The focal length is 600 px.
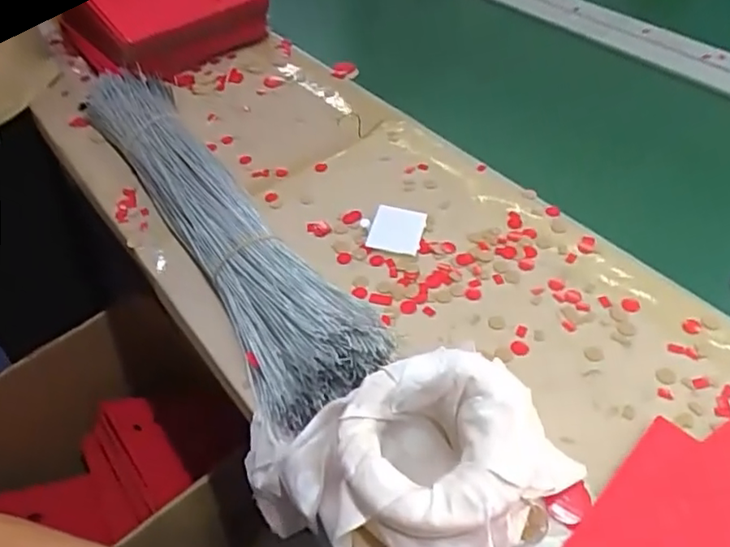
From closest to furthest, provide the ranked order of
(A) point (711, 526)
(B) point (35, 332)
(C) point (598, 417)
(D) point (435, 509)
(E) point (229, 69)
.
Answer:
(D) point (435, 509) → (A) point (711, 526) → (C) point (598, 417) → (E) point (229, 69) → (B) point (35, 332)

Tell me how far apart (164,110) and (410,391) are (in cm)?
47.8

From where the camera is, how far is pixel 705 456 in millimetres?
400

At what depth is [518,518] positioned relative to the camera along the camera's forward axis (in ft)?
1.213

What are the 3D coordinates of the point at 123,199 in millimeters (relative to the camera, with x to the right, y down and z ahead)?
(-253, -78, 631)

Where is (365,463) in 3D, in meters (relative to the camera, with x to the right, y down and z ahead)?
(0.001, 0.111, 0.352)

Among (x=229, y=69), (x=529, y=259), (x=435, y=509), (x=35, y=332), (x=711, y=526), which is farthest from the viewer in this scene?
(x=35, y=332)

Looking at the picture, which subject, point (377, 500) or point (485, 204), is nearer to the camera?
point (377, 500)

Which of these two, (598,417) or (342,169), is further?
(342,169)

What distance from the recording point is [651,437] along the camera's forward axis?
40.7cm

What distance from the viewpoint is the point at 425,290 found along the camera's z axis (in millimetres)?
522

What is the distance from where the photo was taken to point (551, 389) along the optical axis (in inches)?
17.69

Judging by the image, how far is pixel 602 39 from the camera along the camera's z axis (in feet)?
2.805

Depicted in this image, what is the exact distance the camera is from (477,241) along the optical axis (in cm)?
55.6

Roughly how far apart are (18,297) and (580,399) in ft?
2.877

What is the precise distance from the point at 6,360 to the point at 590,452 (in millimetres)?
921

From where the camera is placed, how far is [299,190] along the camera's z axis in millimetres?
634

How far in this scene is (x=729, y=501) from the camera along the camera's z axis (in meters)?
0.378

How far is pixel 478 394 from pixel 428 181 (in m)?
0.306

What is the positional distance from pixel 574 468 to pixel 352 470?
145mm

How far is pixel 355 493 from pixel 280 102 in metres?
0.562

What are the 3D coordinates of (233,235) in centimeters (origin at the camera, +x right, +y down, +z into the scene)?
(-11.3, -3.3, 52.1)

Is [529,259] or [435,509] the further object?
[529,259]
